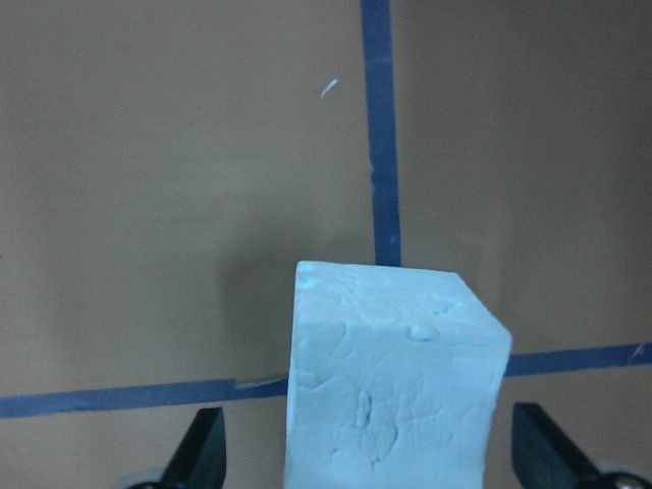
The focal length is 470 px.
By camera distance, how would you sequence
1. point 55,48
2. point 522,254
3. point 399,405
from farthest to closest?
point 522,254, point 55,48, point 399,405

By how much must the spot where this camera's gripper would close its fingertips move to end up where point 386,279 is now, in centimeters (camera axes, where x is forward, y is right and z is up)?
(0.6, 0.8, 4.6)

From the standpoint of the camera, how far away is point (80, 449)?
20.0 cm

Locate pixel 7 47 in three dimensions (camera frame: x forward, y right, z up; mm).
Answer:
(160, -109, 68)

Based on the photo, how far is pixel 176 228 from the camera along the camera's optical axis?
0.581 ft

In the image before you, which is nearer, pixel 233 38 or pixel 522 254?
pixel 233 38

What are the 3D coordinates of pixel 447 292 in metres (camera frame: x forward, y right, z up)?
(0.158, 0.040, -0.016)

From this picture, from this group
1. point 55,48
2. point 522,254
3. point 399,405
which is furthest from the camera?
point 522,254

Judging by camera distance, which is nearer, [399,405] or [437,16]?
[399,405]

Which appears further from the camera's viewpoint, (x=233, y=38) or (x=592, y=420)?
(x=592, y=420)

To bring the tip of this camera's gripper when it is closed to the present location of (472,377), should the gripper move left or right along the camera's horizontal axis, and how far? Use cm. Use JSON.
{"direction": "right", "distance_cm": 2.7}

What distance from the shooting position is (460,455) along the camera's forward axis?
0.134 metres

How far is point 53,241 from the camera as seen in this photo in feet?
0.582

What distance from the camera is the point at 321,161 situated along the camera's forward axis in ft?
0.565

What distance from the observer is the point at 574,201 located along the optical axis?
0.584ft

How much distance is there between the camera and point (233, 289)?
0.184 meters

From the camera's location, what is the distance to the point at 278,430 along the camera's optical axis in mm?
200

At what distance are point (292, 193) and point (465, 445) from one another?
0.101m

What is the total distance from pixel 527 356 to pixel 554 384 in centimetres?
1.9

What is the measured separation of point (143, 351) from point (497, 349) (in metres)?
0.136

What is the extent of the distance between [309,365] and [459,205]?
8.8cm

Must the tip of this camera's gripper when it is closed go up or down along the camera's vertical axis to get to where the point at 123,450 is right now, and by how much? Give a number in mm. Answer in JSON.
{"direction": "down", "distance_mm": 30}

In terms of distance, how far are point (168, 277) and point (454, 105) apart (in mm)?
124

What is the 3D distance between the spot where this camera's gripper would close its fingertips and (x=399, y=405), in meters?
0.033

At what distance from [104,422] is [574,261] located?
201mm

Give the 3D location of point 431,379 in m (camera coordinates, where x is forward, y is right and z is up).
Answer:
(0.129, 0.028, -0.036)

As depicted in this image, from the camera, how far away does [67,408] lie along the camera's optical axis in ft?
0.639
